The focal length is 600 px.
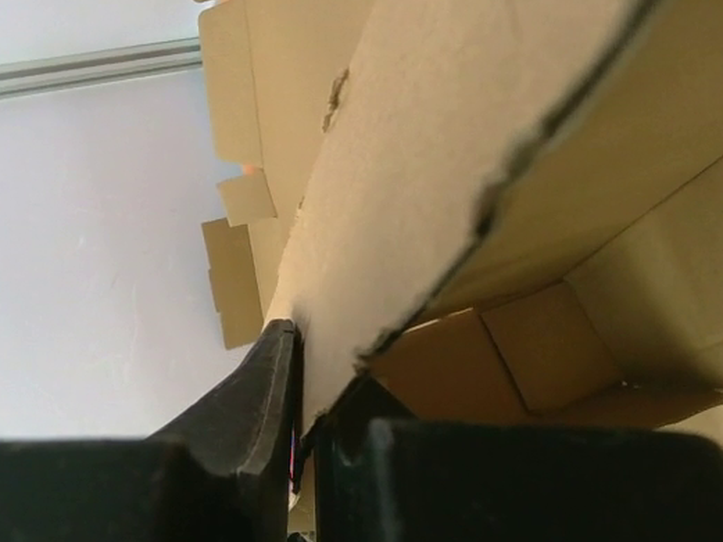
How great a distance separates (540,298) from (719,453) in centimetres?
27.4

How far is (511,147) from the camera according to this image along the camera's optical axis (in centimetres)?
6.3

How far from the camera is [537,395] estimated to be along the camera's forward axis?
0.285m

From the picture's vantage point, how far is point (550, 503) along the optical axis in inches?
1.29

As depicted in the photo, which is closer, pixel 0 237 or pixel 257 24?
pixel 257 24

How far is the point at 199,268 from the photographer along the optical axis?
767 millimetres

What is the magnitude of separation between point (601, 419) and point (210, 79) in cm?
52.7

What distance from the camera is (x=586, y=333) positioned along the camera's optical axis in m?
0.304

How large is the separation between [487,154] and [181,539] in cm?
4.8

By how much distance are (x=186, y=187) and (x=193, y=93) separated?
0.447 ft

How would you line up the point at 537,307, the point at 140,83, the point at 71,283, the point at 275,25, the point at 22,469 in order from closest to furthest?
the point at 22,469
the point at 537,307
the point at 275,25
the point at 71,283
the point at 140,83

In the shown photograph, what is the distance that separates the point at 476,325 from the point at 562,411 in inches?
2.24

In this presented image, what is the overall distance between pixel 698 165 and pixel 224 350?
2.061 feet

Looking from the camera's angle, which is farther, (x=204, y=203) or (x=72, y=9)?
(x=204, y=203)

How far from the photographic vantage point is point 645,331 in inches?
11.26

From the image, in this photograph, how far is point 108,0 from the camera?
641 mm

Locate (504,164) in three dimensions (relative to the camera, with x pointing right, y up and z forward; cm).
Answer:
(1.5, 1.1, 6.3)

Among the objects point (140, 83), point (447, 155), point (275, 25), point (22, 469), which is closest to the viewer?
point (22, 469)

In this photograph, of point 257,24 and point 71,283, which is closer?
point 257,24

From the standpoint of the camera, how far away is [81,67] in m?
0.728

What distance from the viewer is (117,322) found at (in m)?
0.716

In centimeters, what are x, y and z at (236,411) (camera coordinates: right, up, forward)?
(-1.9, -2.1, 8.8)

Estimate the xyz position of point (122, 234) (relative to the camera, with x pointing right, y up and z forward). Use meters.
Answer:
(-0.306, 0.046, 0.734)
